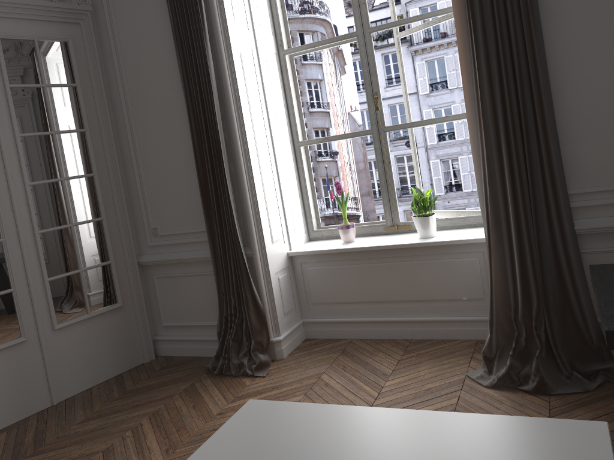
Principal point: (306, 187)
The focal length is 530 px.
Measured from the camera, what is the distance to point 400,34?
426 centimetres

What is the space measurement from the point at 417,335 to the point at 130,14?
10.3 feet

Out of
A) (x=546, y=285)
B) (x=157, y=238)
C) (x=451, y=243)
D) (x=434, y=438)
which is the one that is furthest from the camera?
(x=157, y=238)

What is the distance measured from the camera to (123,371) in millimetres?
3994

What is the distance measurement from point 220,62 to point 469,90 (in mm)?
1673

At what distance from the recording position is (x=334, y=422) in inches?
51.6

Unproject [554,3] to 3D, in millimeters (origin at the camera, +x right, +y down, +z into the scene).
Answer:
(1307, -966, 2794)

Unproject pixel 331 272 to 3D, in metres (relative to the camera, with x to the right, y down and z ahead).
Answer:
(0.18, 0.64, 3.93)

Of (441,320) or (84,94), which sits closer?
(441,320)

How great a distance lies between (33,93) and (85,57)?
0.50 metres

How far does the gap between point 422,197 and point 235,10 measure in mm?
1860

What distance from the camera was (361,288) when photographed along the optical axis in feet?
12.6

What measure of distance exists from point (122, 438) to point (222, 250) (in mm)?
1311

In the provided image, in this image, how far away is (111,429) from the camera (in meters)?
3.11

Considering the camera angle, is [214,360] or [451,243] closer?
[451,243]

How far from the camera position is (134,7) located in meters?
3.93

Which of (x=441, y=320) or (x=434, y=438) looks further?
(x=441, y=320)

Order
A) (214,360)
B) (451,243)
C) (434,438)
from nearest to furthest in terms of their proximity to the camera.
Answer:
(434,438) < (451,243) < (214,360)

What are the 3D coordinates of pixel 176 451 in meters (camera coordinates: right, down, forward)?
(-0.67, 1.37, 2.73)

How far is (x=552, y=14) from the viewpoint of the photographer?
2.80 m

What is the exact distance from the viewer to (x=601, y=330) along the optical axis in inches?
111

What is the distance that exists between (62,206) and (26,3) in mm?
1416

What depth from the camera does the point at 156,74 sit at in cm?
393
